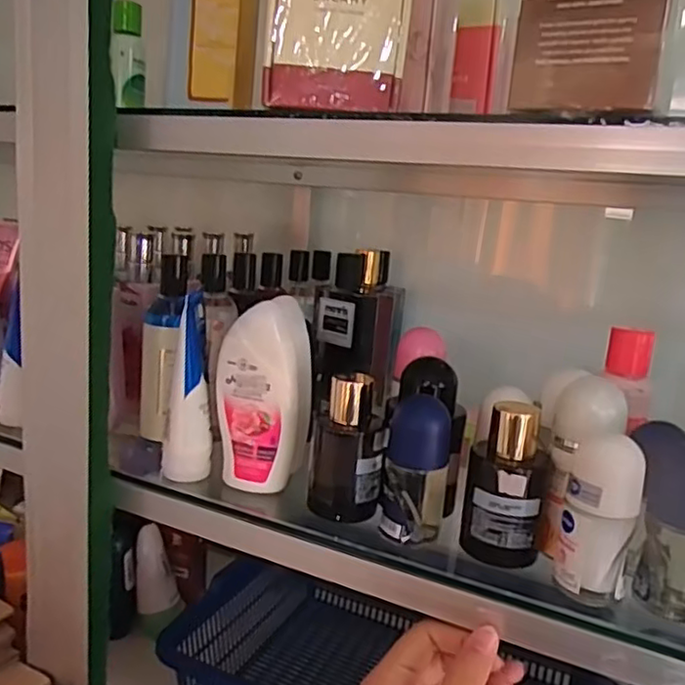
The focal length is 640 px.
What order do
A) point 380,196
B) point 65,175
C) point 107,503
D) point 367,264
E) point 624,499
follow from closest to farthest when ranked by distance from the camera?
point 624,499
point 65,175
point 107,503
point 367,264
point 380,196

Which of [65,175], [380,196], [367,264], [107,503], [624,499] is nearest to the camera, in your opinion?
[624,499]

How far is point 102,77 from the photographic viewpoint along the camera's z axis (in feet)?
1.267

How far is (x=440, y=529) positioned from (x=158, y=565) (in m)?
0.361

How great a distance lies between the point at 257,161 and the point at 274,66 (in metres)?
0.309

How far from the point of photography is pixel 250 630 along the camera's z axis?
63.8 cm

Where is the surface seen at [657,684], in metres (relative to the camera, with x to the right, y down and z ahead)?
(0.152, 0.165, 0.313)

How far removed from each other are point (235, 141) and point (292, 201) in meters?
0.094

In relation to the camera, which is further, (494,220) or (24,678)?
(494,220)

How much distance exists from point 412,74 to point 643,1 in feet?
0.484

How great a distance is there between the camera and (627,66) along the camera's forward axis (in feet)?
0.898

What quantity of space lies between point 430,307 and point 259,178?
0.247 m

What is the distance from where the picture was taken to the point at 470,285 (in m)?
0.776

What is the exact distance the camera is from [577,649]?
0.334 m

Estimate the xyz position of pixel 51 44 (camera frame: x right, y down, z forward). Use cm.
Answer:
(-17.5, -17.9, 38.4)

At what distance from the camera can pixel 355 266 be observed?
0.592 meters

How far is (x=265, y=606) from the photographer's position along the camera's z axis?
2.162 feet

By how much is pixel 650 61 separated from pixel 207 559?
605 mm

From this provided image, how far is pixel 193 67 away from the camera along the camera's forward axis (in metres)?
0.424

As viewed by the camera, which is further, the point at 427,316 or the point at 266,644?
the point at 427,316

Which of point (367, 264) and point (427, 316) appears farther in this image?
point (427, 316)

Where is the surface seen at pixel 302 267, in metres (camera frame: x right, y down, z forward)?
(-0.039, -0.073, 0.623)

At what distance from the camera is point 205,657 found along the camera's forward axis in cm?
57.7
